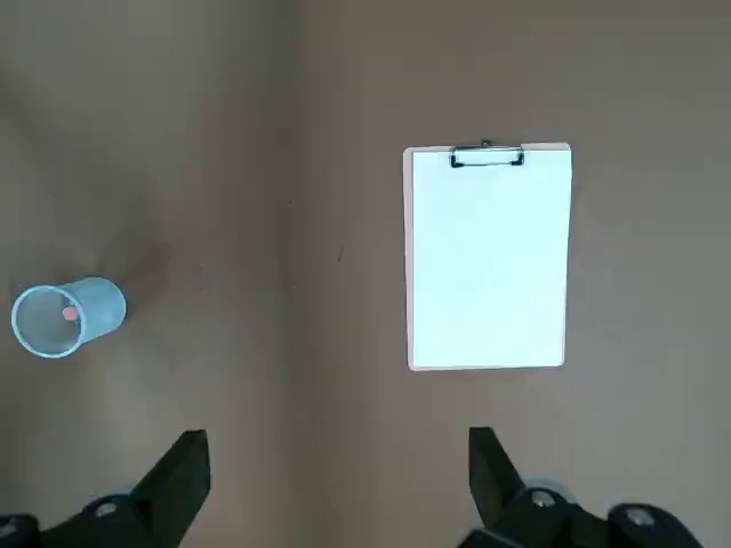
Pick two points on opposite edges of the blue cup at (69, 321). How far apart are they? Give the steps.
Actual size ~ 8.1 cm
Edge pixels: (64, 285), (74, 350)
Size in the image = sqrt((74 - 64)**2 + (350 - 285)**2) = 66 px
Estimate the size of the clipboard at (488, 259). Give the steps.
Actual size ~ 31.4 cm
Edge pixels: (487, 140), (490, 368)
Size in the image = sqrt((490 - 487)**2 + (368 - 140)**2) = 228 px
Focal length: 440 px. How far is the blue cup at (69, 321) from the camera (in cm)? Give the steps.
Distance from the camera = focal length * actual size / size in the image = 440 * 8.1 / 66 = 54.0 cm
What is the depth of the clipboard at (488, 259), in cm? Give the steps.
Distance from the camera = focal length * actual size / size in the image = 440 * 31.4 / 228 = 60.6 cm
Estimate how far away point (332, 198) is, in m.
0.598
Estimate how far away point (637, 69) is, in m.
0.568
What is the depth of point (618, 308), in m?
0.615
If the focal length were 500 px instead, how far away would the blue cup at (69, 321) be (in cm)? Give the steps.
Distance from the camera = focal length * actual size / size in the image = 500 * 8.1 / 66 = 61.4 cm
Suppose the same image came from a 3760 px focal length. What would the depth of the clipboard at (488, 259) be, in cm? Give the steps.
Distance from the camera = focal length * actual size / size in the image = 3760 * 31.4 / 228 = 517.8 cm
